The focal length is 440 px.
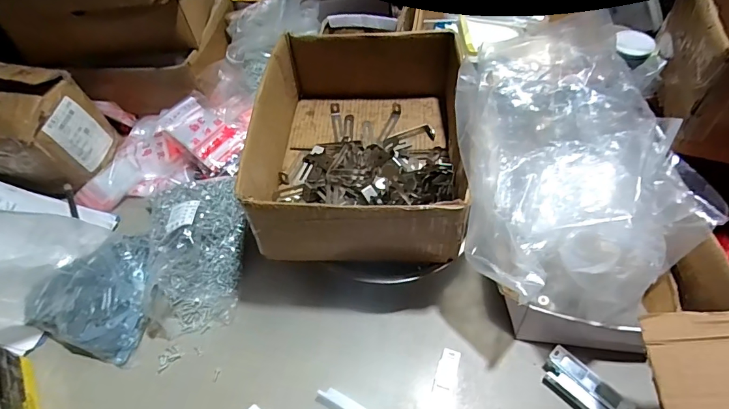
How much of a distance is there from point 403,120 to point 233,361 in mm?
416

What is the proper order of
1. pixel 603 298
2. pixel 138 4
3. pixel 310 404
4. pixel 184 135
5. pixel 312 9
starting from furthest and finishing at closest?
pixel 312 9 → pixel 184 135 → pixel 138 4 → pixel 310 404 → pixel 603 298

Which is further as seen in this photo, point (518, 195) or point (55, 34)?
point (55, 34)

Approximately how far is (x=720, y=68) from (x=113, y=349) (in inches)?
29.80

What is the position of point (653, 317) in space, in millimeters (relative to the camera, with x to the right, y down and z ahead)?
(263, 103, 397)

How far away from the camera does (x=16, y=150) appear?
2.042 ft

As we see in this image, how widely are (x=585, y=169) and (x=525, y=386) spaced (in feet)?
0.883

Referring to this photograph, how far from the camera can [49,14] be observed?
0.651 m

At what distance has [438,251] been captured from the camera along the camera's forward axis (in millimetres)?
506

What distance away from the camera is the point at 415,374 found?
52.3 cm

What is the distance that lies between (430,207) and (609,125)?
0.271 m

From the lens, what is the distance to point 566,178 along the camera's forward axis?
0.530 metres

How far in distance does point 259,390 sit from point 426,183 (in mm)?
324

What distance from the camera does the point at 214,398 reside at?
0.527 metres

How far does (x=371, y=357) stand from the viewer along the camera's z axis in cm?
54.2

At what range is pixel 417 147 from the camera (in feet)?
2.091

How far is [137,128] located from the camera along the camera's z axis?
0.779m

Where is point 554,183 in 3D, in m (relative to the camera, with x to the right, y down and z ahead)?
(0.231, -0.025, 0.531)

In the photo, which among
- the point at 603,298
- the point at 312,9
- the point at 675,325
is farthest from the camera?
the point at 312,9

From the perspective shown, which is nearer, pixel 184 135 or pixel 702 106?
pixel 702 106

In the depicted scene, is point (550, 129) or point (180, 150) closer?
point (550, 129)

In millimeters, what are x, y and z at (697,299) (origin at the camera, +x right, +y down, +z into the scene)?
(378, 108, 495)

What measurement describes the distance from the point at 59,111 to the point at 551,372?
0.767m
